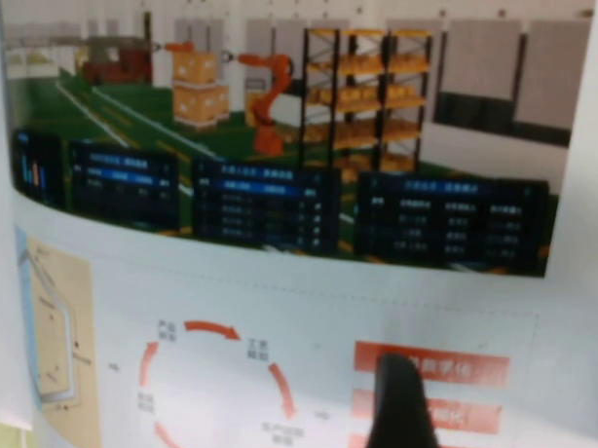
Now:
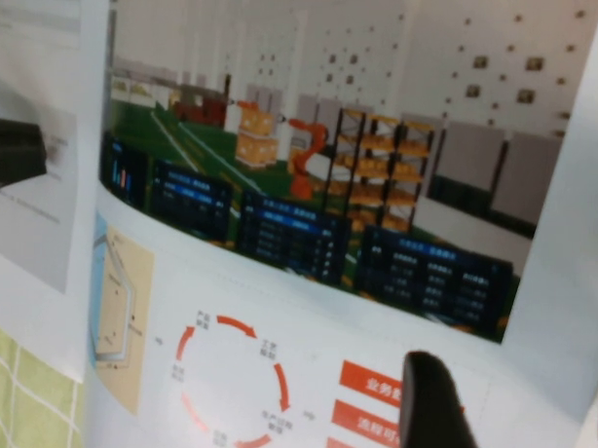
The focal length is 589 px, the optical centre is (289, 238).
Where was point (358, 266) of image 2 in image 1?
[357, 225]
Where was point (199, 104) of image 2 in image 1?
[114, 59]
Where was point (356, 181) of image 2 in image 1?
[339, 120]
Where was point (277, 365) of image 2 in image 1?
[272, 366]
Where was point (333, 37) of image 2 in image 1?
out of view
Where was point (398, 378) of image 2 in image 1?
[426, 346]
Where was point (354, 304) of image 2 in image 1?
[358, 271]
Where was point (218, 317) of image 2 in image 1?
[186, 324]
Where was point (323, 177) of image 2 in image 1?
[295, 123]
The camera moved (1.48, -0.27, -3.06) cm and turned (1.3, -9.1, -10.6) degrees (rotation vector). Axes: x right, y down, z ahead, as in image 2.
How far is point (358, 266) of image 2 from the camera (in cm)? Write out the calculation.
Match in image 1: (357, 225)
Lens distortion: small
Without the rotation = (357, 225) rotated by (-1.3, 9.1, 10.6) degrees = (454, 260)
Disparity in x = 454 − 358 = 96 px
Pixels from centre = 454 − 289 = 165 px
Depth = (focal length × move right − pixels from centre × move ahead) / disparity = (589 × 1.48 − 165 × (-3.06)) / 96 = (871.72 − (-504.9)) / 96 = 1376.62 / 96 = 14.3 cm
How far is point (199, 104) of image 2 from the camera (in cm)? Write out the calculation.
Match in image 1: (114, 59)
Lens distortion: small
Without the rotation = (114, 59) rotated by (-1.3, 9.1, 10.6) degrees = (245, 59)
Disparity in x = 245 − 199 = 46 px
Pixels from centre = 245 − 289 = -44 px
Depth = (focal length × move right − pixels from centre × move ahead) / disparity = (589 × 1.48 − (-44) × (-3.06)) / 46 = (871.72 − 134.64) / 46 = 737.08 / 46 = 16.0 cm
